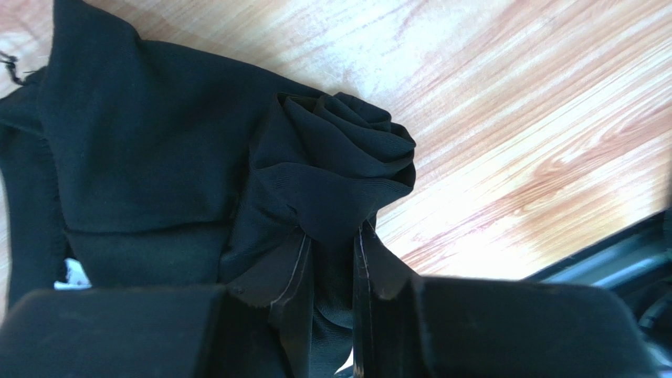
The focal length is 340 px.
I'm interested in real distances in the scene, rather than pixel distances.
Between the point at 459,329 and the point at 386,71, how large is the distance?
0.133 m

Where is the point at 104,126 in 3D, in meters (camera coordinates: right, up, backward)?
(-0.088, 0.024, -0.130)

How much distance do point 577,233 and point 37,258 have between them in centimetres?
30.2

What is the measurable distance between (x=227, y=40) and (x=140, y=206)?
3.04 inches

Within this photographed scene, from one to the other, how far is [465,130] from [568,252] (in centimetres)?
12.4

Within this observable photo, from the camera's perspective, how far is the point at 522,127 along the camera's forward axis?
0.171 meters

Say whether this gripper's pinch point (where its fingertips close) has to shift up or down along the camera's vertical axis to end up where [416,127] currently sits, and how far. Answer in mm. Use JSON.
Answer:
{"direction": "up", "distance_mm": 46}

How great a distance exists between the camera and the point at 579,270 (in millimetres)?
230

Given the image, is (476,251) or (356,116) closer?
(356,116)

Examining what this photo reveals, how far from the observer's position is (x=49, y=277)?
165mm

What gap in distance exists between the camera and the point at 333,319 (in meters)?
0.138

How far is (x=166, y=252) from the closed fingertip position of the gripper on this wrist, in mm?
75

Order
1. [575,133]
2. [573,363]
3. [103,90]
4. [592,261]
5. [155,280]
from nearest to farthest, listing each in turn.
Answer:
[573,363]
[103,90]
[155,280]
[575,133]
[592,261]

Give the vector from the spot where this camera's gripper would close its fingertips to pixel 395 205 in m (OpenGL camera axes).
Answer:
(0.035, 0.008, -0.033)

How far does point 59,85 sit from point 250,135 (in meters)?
0.071

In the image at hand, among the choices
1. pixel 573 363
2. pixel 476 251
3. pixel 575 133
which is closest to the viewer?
pixel 573 363

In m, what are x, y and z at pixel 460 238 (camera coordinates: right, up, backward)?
(0.076, -0.030, -0.200)

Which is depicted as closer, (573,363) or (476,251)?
(573,363)

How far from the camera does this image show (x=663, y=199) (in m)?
0.207

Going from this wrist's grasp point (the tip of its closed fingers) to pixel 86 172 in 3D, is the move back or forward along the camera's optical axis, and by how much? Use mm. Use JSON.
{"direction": "back", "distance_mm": 19}

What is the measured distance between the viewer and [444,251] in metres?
0.204

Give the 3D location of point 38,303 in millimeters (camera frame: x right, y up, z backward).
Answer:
(-29, -12, -34)

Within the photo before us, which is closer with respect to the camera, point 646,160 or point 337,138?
point 337,138

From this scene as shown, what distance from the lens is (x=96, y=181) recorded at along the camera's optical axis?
0.133 meters

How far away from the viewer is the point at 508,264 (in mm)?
216

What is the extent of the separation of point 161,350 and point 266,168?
0.105 meters

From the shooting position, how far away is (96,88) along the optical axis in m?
0.126
